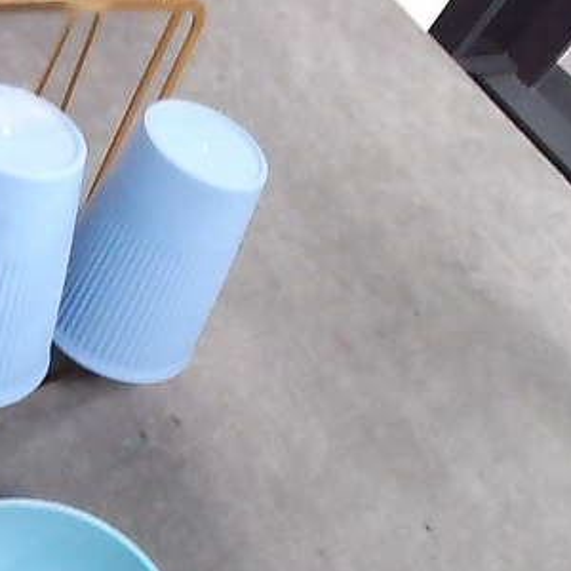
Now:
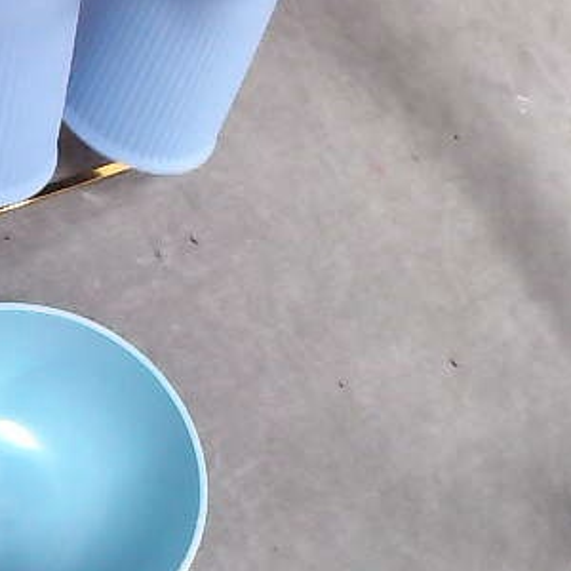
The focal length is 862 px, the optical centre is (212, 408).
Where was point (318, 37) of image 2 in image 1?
[285, 229]
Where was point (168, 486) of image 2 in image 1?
out of view
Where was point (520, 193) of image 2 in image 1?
[479, 361]
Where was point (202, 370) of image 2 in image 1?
[187, 546]
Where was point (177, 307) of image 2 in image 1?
[162, 486]
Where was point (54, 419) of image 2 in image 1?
out of view
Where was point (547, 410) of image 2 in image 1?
[520, 570]
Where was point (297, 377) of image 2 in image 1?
[278, 549]
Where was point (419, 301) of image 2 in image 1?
[391, 469]
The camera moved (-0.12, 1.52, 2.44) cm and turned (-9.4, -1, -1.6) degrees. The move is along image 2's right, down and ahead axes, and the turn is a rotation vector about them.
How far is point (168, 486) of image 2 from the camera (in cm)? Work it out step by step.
In image 1: out of view, so can't triangulate
Depth by eye: about 31.4 cm
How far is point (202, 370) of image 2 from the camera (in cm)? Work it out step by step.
In image 1: (187, 546)
Lens distortion: small
Without the rotation = (187, 546) rotated by (9.4, 1, 1.6) degrees = (200, 403)
Disparity in y = 403 - 370 = 33 px
Pixels from centre = 403 - 408 = -5 px
Depth = (focal length * move down - pixels from centre * move ahead) / disparity = (862 * 1.52 - (-5) * 2.44) / 33 = (1310.24 - (-12.2)) / 33 = 1322.44 / 33 = 40.1 cm
